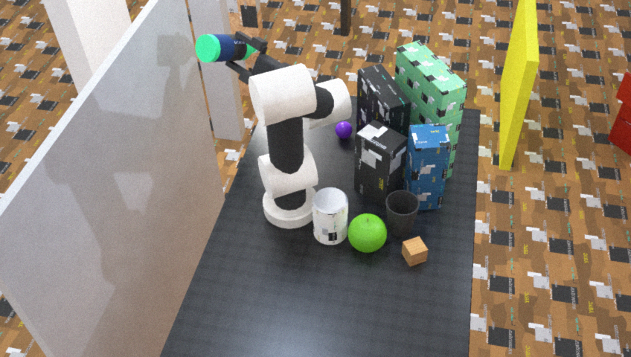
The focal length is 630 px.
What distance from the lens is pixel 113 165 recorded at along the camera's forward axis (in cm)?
134.7

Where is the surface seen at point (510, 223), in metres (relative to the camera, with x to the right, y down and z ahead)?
(0.802, 0.186, 2.582)

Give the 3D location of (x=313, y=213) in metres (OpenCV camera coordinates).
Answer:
(-0.004, 0.073, 1.302)

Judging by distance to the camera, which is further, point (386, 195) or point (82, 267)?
point (386, 195)

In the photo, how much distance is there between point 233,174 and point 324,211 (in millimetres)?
1611

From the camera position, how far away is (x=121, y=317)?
1.48 meters

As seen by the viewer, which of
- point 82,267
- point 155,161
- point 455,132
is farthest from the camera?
point 155,161

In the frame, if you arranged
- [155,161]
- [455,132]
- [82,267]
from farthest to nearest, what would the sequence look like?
[155,161], [455,132], [82,267]

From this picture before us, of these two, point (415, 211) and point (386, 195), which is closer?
point (415, 211)

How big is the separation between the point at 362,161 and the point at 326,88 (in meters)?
0.18

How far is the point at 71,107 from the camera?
1.19 metres

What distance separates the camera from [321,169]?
150.4 cm

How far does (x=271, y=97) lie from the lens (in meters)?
1.12

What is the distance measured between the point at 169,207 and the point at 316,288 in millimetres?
585

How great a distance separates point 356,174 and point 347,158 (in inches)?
4.78

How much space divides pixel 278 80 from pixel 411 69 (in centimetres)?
35.7

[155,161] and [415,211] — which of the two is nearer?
[415,211]

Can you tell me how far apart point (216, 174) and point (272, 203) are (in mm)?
685

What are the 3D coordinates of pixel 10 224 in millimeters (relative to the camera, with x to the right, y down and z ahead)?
(-502, 77, 1032)

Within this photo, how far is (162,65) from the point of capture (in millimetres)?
1523

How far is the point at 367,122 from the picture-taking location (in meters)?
1.48

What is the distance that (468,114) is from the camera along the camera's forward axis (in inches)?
64.05

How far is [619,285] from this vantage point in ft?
7.74
